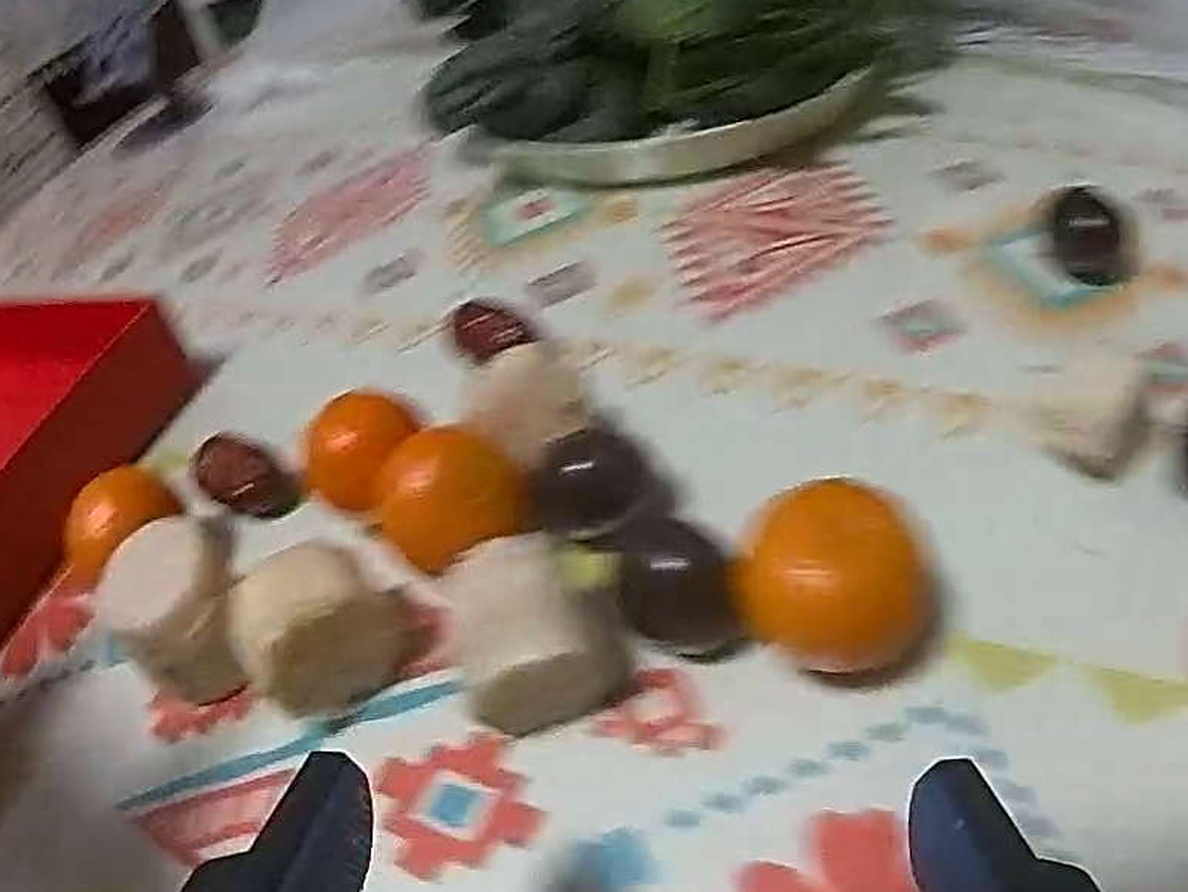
Input: Width across the orange at (x=832, y=573), please.
A: 12 mm B: 21 mm C: 65 mm D: 37 mm
Output: D
Input: What is the distance between the camera and the orange at (x=832, y=573)?
A: 96 mm B: 159 mm C: 264 mm
Output: B
